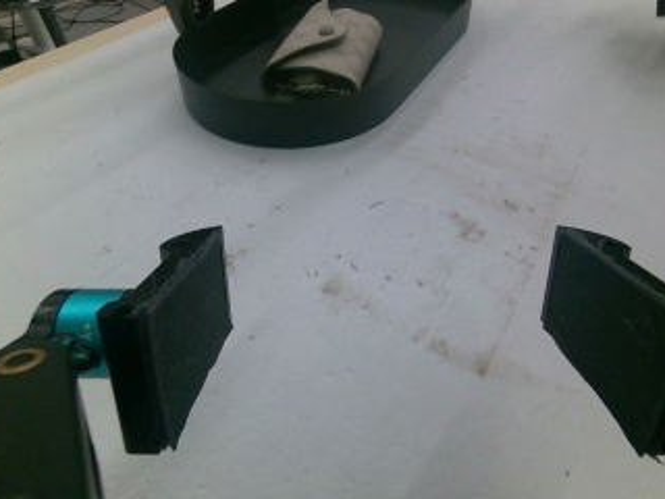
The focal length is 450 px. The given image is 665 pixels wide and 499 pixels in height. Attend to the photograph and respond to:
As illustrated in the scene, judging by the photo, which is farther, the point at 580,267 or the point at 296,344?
the point at 296,344

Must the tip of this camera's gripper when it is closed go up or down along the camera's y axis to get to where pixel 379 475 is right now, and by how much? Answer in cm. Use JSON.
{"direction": "down", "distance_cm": 6.6}

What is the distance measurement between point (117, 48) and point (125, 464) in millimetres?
338

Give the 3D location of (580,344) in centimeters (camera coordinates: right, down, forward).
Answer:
(5.1, 2.0, 9.1)

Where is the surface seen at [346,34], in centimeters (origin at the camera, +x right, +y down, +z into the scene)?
(0.9, -14.7, 30.7)

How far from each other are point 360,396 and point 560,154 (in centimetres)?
19.7

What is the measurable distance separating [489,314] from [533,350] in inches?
0.86

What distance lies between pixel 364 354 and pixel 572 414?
0.078 m

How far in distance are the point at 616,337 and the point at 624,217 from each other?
180 millimetres

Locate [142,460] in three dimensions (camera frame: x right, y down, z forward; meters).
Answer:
(-0.063, 0.070, 0.151)

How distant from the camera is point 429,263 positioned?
20.8 centimetres

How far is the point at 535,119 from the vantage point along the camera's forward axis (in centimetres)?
29.5

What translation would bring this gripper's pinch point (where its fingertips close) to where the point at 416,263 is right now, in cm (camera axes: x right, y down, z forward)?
(2.6, -0.1, 9.5)

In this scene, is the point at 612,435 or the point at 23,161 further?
the point at 23,161

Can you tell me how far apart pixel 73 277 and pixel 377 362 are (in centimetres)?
14.1

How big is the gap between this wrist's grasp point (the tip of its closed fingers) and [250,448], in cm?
8.3

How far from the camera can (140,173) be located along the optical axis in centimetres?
25.7

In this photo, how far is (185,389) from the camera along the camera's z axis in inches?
3.25

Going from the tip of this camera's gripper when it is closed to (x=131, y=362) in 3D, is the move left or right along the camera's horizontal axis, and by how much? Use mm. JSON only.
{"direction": "left", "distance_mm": 45}

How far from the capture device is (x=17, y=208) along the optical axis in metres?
0.239

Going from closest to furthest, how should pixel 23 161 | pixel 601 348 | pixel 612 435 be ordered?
pixel 601 348, pixel 612 435, pixel 23 161

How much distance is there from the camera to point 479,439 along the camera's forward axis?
0.501 feet

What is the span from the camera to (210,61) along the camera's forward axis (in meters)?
0.339

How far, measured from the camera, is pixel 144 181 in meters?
0.252

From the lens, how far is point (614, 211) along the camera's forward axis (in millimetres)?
231

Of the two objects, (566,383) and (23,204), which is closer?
(566,383)

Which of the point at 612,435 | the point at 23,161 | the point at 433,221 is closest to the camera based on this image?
the point at 612,435
